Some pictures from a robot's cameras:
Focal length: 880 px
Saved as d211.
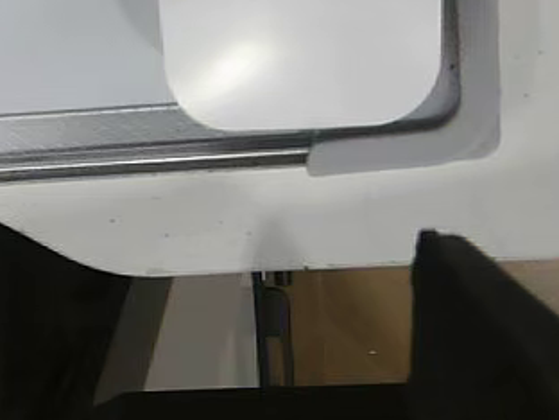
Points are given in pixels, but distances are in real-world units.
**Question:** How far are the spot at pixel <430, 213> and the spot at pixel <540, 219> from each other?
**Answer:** Somewhere around 1.1 in.

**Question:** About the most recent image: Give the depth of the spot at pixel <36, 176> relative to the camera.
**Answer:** Approximately 9.1 in.

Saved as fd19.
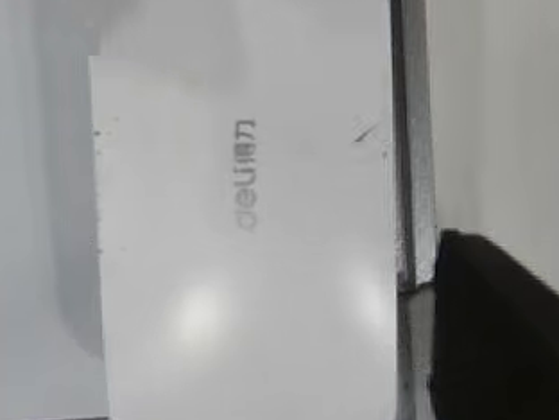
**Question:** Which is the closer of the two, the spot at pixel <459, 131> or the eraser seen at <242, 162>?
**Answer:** The eraser seen at <242, 162> is the nearer one.

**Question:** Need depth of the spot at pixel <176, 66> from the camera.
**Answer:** It's 6.8 in away.

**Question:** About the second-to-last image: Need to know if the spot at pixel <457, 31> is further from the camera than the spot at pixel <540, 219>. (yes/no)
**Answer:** no

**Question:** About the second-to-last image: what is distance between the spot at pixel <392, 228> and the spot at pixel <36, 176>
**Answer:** roughly 3.9 in

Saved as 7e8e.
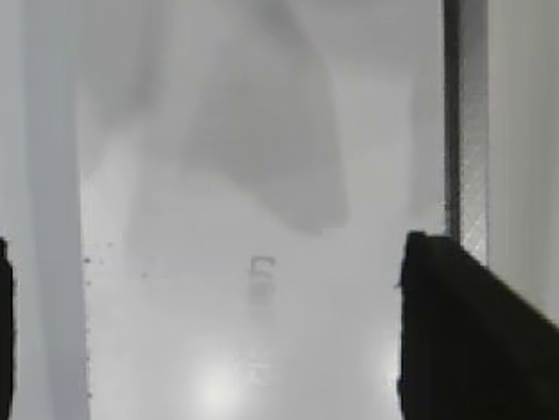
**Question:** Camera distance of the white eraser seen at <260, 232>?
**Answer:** The white eraser seen at <260, 232> sits about 5.8 in away.

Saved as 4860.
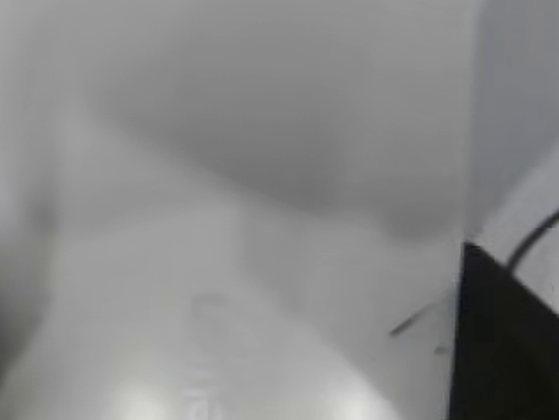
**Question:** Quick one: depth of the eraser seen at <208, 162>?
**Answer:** It's about 3.9 in away.

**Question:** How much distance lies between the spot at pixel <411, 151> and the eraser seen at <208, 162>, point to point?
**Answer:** Somewhere around 0.9 in.

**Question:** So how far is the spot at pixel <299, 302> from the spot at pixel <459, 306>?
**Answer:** My estimate is 0.7 in.

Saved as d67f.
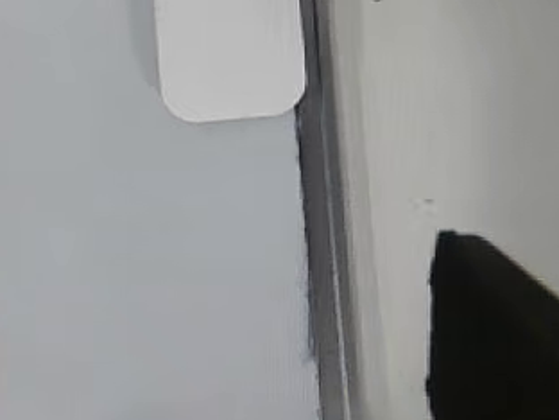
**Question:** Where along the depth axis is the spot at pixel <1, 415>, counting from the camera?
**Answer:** About 14.8 in.

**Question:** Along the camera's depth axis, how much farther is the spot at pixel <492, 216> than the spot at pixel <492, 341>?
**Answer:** Estimated 11.4 in.

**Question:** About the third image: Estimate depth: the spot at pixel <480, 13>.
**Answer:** About 6.8 in from the camera.

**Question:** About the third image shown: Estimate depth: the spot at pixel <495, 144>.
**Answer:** The camera is 7.3 in from the spot at pixel <495, 144>.

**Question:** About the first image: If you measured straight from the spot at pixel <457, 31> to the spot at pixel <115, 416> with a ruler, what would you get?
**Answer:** About 6.3 in, straight-line.

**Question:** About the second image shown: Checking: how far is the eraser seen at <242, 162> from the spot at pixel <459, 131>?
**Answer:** I'd say 2.7 in.

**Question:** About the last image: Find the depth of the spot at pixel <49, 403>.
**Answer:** It's roughly 14.8 in from the lens.

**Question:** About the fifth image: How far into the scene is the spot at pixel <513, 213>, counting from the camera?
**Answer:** The camera is 15.4 in from the spot at pixel <513, 213>.

